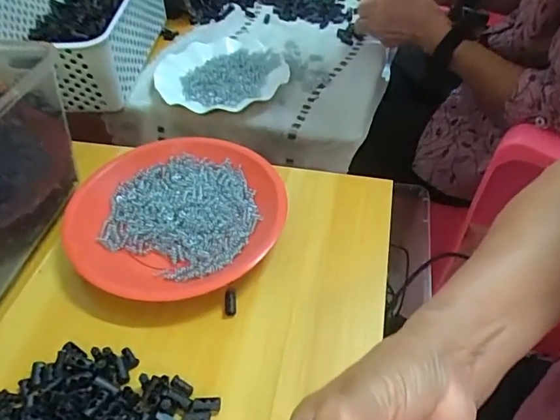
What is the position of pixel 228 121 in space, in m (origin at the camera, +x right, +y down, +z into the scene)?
(-0.067, -0.116, 0.603)

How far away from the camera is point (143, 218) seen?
16.91 inches

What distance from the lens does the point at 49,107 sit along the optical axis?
41.3 centimetres

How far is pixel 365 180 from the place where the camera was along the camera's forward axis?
1.574 feet

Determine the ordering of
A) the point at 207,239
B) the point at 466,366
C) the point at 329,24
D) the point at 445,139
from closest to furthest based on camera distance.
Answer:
the point at 466,366
the point at 207,239
the point at 445,139
the point at 329,24

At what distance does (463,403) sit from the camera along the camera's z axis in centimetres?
24.1

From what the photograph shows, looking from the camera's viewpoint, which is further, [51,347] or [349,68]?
[349,68]

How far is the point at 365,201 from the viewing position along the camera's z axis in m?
0.477

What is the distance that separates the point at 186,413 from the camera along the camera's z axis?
311 mm

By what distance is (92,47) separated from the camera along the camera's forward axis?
1.826 ft

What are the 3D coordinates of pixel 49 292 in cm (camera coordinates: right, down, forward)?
(-19.7, 7.1, 39.3)

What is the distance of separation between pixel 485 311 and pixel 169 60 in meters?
0.572

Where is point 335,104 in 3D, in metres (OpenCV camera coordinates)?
(0.074, -0.142, 0.618)

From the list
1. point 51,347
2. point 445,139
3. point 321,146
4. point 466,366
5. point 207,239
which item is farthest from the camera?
point 445,139

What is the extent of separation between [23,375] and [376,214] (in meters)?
0.340

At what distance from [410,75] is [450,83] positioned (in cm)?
7.1

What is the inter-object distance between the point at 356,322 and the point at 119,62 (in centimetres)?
45.4

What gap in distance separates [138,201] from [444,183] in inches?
17.68

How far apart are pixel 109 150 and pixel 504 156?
470 mm

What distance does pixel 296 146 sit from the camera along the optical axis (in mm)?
606

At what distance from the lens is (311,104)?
0.625 metres

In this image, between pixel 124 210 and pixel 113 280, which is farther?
pixel 124 210

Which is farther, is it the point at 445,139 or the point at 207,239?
the point at 445,139
